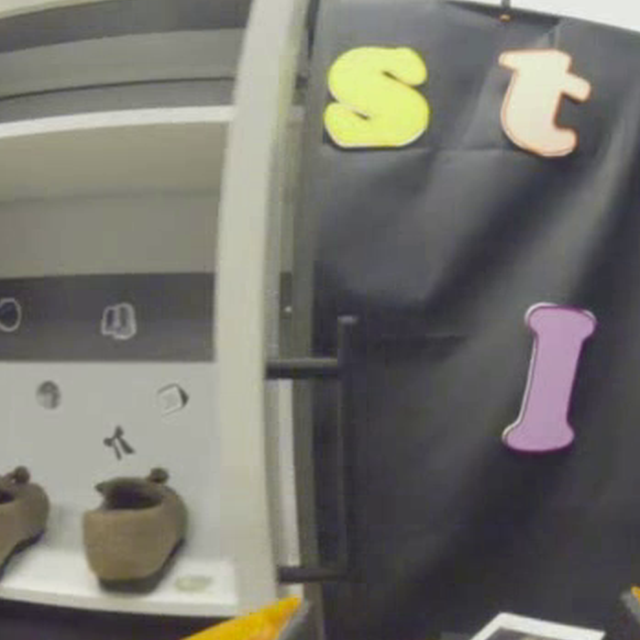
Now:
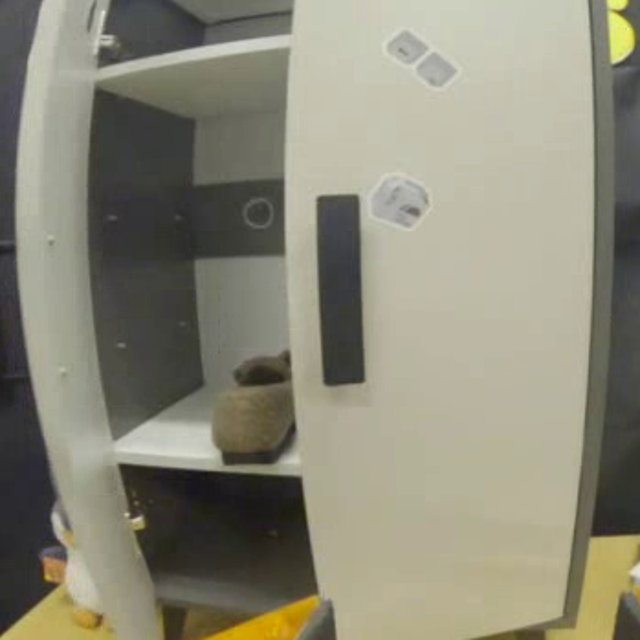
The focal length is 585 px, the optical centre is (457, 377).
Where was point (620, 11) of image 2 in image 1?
[417, 86]
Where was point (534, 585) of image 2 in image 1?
out of view
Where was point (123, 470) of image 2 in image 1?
out of view
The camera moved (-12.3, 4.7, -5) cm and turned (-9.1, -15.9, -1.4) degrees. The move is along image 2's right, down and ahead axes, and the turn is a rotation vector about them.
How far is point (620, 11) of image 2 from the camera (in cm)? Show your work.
Same point in image 1: (417, 86)
Lens distortion: too large to triangulate
Depth ≈ 91.2 cm
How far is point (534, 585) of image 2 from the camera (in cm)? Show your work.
Same point in image 1: out of view, so can't triangulate
Depth ≈ 56.0 cm
